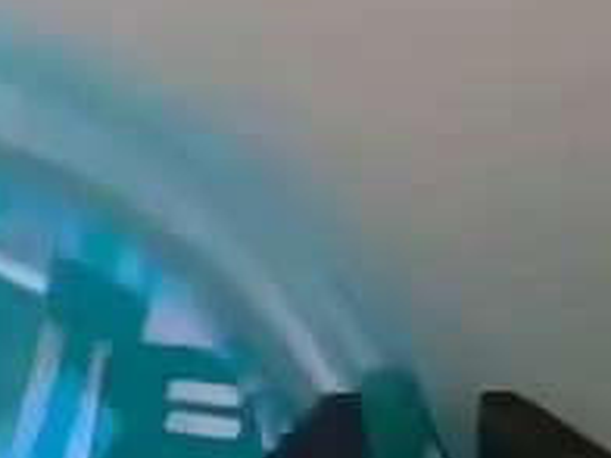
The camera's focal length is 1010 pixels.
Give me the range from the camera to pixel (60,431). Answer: 121 mm
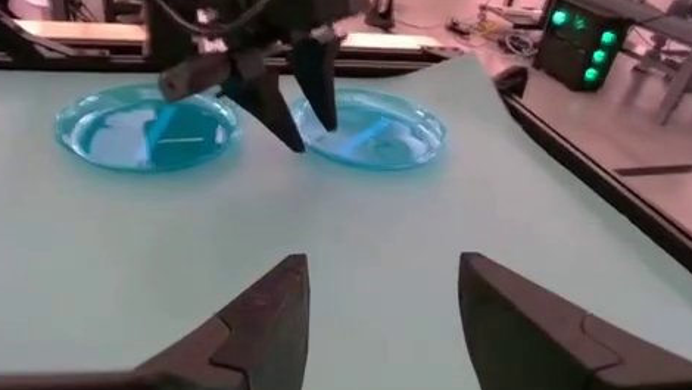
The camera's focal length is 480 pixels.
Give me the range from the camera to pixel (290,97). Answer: 488 mm
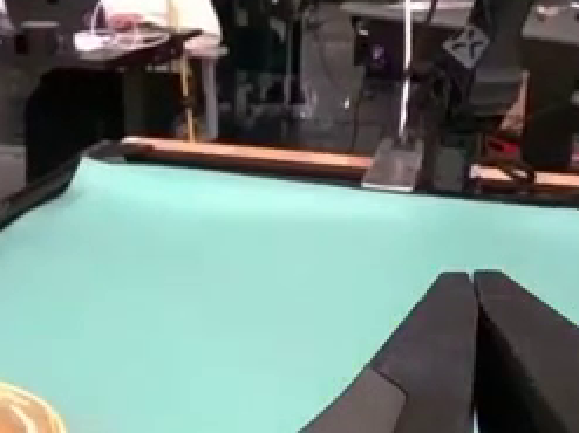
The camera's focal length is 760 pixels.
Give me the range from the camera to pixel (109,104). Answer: 2467 mm
